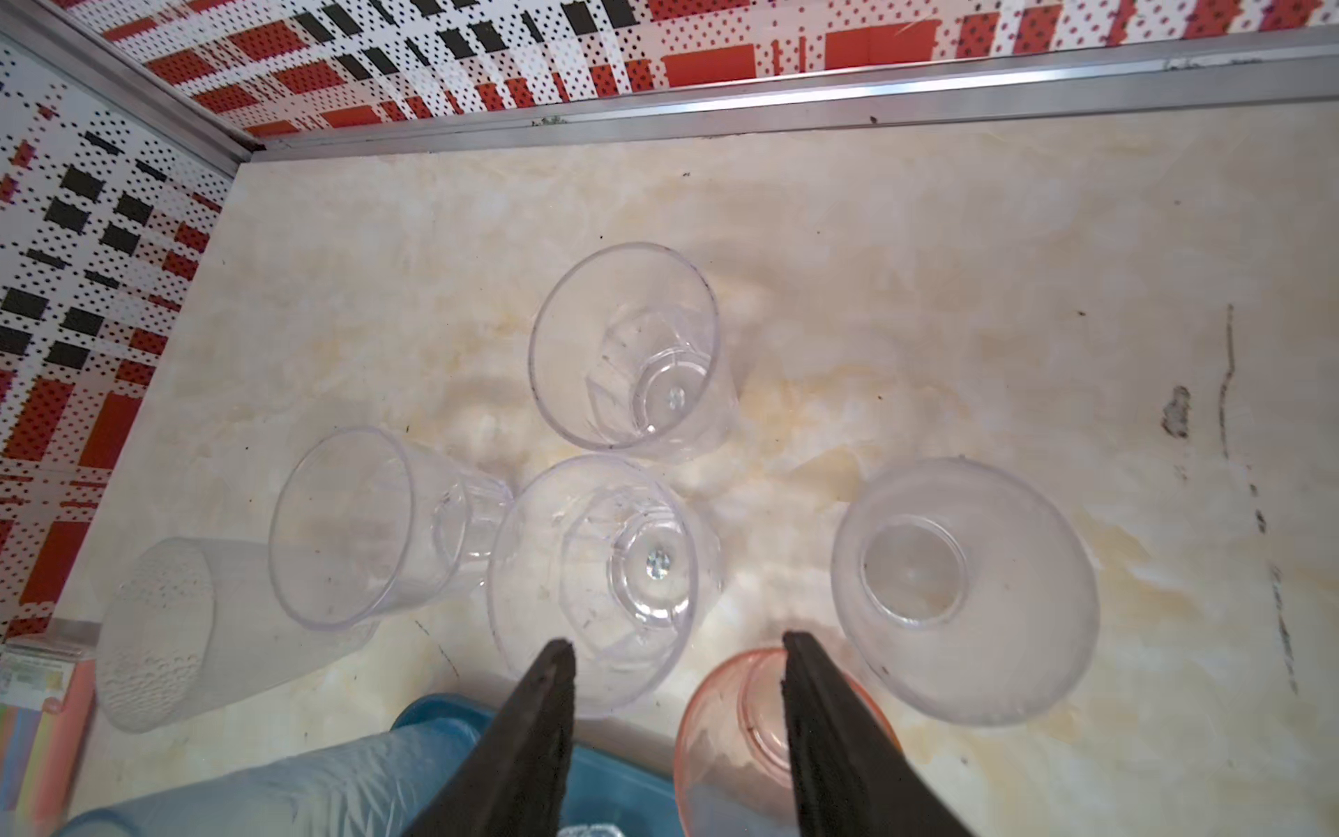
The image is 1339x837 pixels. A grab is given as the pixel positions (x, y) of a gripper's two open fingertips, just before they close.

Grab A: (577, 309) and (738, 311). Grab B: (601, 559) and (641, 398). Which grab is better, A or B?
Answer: B

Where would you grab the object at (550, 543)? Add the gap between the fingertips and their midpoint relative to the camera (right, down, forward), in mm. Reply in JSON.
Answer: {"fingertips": [[547, 442], [712, 471]], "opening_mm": 82, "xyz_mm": [-22, 18, 213]}

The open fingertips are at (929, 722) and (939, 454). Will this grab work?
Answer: Yes

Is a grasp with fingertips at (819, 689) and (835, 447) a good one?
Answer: No

